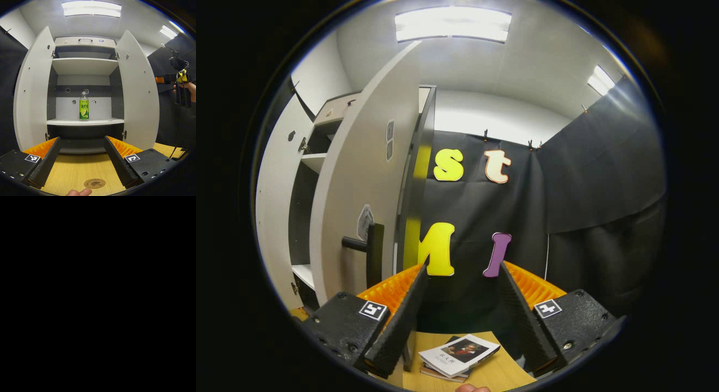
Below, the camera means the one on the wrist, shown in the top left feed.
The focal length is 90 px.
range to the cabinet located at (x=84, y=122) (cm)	49
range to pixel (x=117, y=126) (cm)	63
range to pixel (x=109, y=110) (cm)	80
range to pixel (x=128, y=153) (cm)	9
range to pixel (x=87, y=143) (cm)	61
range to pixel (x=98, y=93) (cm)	79
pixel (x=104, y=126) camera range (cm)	76
